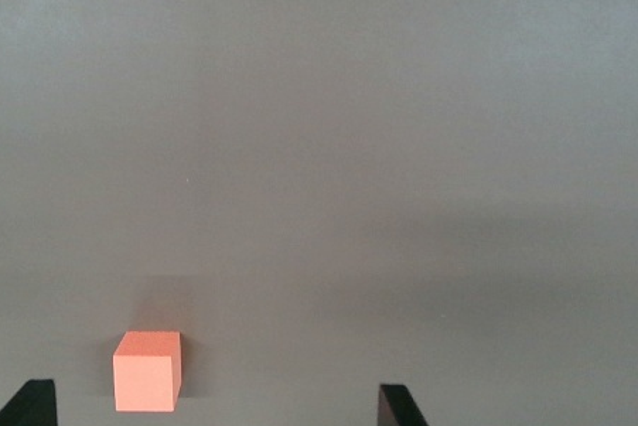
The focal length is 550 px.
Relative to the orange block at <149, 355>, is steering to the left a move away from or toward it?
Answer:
toward
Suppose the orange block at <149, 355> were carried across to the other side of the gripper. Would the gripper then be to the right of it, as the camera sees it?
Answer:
no
